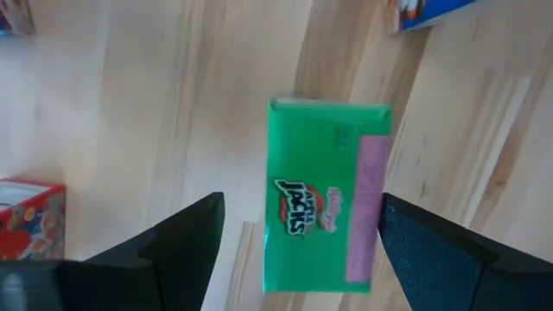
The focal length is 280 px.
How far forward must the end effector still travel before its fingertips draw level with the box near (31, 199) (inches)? Roughly 2.7 inches.
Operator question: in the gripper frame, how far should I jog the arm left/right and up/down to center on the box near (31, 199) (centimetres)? 17.7 centimetres to the left, 3.5 centimetres down.
